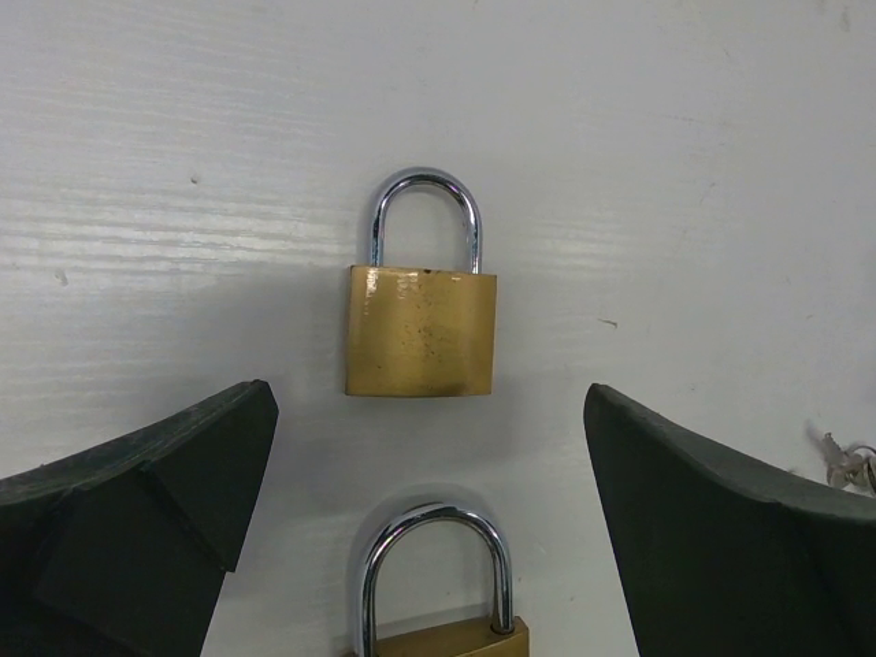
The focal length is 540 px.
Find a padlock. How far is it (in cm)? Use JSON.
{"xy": [420, 329], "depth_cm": 16.6}
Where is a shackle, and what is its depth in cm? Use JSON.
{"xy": [418, 177], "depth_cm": 17.4}
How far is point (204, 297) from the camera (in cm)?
15.9
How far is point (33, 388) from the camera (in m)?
0.146
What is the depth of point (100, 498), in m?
0.077
